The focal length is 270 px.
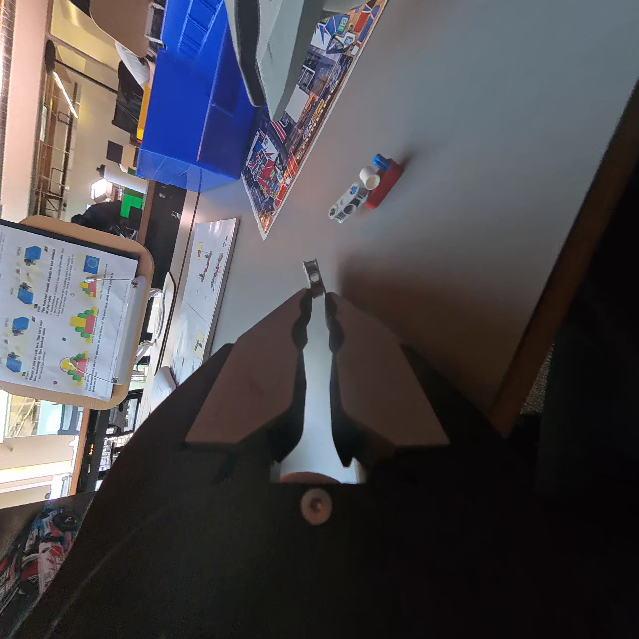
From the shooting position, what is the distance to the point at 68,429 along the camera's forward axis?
2.282 meters

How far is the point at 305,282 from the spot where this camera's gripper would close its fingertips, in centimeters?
3.3

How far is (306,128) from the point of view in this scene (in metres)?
0.212

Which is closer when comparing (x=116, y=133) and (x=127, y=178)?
(x=127, y=178)

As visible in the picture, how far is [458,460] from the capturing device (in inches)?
2.41

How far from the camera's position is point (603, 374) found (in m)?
0.078

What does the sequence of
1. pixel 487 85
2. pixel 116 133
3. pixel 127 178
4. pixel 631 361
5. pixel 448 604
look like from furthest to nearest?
pixel 116 133 > pixel 127 178 > pixel 487 85 > pixel 631 361 > pixel 448 604

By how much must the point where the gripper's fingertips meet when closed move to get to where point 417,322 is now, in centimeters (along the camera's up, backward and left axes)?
(-1.6, 4.0, -4.1)

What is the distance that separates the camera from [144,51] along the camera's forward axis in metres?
1.378

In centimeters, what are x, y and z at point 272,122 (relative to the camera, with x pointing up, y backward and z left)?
(20.0, -27.3, 4.8)

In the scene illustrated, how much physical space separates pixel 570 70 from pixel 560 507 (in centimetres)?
13.3

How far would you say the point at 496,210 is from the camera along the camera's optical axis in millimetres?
94

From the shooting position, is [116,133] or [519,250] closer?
[519,250]

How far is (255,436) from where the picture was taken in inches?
2.59

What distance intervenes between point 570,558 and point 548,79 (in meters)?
0.145

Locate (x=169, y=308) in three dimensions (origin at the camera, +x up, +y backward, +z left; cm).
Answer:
(2.4, -58.0, 32.5)

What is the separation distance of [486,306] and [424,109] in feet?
0.323

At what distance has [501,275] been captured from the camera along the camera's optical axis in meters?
0.090

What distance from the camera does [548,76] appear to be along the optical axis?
87mm

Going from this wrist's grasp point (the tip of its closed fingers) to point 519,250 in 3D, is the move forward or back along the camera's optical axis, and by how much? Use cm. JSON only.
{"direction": "back", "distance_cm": 6.6}

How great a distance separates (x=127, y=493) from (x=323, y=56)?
0.287 meters

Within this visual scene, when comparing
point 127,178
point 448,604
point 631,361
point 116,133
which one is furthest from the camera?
point 116,133

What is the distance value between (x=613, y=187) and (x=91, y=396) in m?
0.715

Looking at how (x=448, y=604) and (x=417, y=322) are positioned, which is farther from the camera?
(x=417, y=322)

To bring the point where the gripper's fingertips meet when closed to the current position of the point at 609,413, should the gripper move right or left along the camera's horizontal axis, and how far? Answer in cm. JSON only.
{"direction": "right", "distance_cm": 8.3}

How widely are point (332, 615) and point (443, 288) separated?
0.322 ft

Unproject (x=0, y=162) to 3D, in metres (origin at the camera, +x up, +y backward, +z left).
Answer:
(2.541, -4.351, 5.172)
